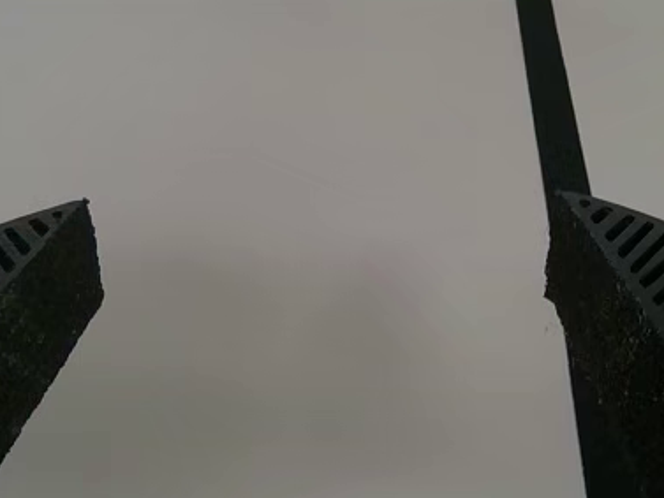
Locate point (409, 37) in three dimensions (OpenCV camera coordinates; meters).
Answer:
(0.048, -0.132, 0.424)

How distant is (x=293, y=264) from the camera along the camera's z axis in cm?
32.7

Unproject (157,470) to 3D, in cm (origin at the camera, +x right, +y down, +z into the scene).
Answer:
(-6.7, 8.5, 27.3)

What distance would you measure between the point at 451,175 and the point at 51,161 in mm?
210

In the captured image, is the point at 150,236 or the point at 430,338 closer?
the point at 430,338

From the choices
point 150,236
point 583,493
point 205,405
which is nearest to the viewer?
point 583,493

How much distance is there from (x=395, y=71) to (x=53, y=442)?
26.6 cm

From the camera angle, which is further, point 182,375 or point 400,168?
point 400,168

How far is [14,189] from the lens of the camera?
35.9 centimetres

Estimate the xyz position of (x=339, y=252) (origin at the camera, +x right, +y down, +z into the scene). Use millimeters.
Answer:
(4, 1, 331)

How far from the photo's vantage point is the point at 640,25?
1.386 feet

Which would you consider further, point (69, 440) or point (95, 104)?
point (95, 104)

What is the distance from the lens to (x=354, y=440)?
0.28 m

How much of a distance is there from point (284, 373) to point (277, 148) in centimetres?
13.2

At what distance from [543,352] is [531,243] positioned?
0.06 m

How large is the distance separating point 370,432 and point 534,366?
7.5 cm

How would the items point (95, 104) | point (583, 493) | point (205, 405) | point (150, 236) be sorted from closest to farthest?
point (583, 493) < point (205, 405) < point (150, 236) < point (95, 104)

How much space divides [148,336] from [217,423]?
0.171 feet

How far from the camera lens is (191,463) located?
0.27 m

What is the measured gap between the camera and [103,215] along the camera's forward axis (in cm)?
34.8

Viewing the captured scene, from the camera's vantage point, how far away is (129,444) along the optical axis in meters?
0.28

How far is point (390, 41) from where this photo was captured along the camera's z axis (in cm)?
42.2

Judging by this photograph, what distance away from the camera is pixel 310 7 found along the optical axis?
0.44m
